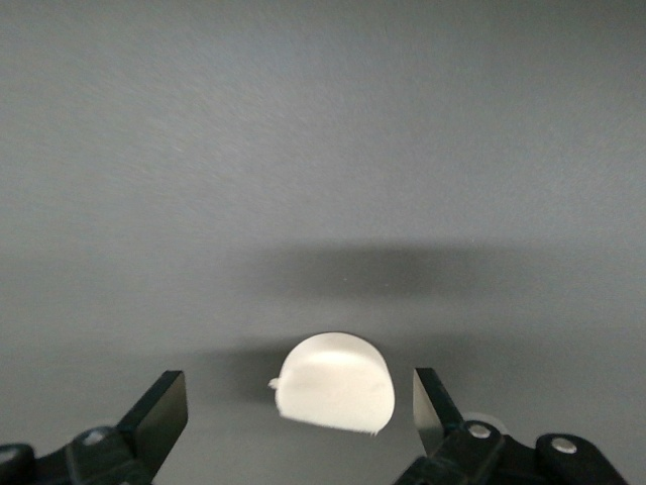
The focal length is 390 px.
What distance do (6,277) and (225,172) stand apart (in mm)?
141

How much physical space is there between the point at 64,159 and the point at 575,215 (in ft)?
0.96

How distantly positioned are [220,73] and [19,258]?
15.6 centimetres

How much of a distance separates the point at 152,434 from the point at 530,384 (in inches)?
8.48

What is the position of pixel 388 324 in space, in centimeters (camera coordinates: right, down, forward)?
(3.7, 4.6, 23.3)

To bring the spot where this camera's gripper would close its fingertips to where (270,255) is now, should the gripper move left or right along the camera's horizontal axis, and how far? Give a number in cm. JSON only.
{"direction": "left", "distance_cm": 2.2}

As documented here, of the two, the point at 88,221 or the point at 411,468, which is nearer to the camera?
the point at 411,468

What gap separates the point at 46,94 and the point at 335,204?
169 millimetres

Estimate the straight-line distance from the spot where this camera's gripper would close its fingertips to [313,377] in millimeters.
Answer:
46

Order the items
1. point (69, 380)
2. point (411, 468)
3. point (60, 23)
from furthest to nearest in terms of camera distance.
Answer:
point (69, 380) > point (60, 23) > point (411, 468)

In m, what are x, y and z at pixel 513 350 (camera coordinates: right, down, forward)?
(0.113, 0.062, 0.235)

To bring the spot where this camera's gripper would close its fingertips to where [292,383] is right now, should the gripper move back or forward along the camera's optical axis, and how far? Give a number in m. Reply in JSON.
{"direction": "forward", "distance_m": 0.044}

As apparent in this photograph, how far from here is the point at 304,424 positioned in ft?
0.79

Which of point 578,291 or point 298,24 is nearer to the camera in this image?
point 298,24

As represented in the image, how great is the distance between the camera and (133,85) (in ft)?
0.70

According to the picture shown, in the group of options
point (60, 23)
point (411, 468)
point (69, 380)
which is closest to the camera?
point (411, 468)

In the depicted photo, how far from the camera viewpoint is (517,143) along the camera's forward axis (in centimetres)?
22.0

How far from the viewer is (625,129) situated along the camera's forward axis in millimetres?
221

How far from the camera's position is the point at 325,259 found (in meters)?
0.23

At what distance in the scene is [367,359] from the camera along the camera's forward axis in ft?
0.70

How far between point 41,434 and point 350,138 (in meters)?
0.26

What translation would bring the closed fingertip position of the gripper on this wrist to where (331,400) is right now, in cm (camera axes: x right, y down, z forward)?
(1.3, 2.0, 4.5)

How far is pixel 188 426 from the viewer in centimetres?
23.8

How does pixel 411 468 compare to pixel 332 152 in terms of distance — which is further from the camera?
pixel 332 152

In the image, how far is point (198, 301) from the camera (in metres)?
0.23

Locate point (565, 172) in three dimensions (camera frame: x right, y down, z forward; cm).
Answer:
(13.8, -4.3, 22.3)

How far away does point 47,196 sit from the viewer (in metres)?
0.22
